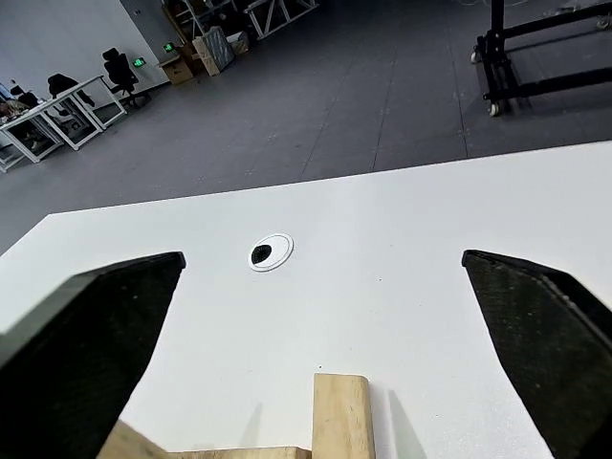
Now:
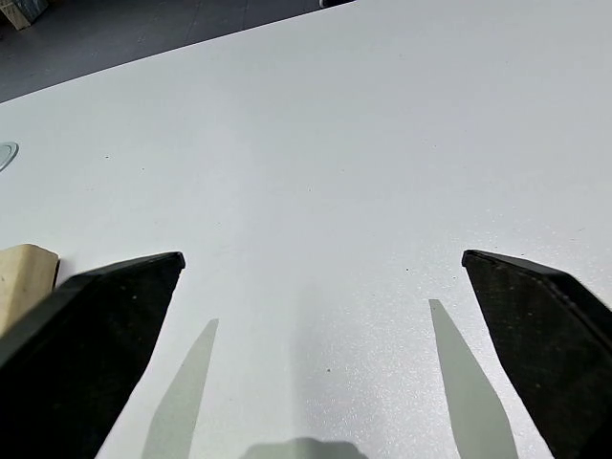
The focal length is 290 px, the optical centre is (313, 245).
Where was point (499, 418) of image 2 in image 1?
out of view
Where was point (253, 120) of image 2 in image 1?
hidden
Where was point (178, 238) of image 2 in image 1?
[484, 402]
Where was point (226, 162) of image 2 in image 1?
hidden
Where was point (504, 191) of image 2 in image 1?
out of view
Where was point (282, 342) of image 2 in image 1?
out of view
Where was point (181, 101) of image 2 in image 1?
[446, 229]
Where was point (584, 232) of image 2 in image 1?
out of view
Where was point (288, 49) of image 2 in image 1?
[569, 193]
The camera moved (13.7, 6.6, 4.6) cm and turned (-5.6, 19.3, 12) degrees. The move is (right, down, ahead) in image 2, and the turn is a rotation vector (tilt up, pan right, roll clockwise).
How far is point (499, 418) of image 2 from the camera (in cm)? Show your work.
Match in image 1: out of view, so can't triangulate
Depth ~ 9.5 cm
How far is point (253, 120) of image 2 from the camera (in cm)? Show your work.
Match in image 1: hidden, so can't triangulate
Depth ~ 21.8 cm
